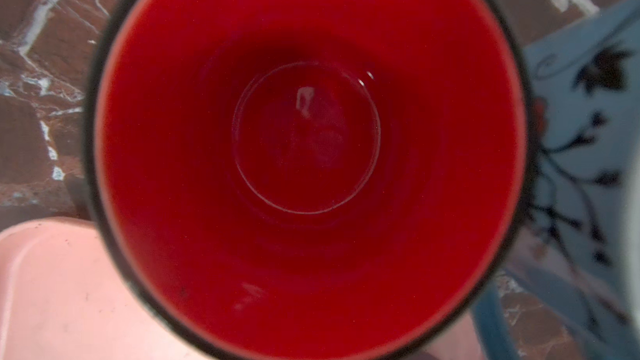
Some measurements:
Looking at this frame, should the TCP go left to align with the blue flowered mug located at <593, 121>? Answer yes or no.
no
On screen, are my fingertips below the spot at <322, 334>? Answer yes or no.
no
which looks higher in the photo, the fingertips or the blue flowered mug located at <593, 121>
the blue flowered mug located at <593, 121>
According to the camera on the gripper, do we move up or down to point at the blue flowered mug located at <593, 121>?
up
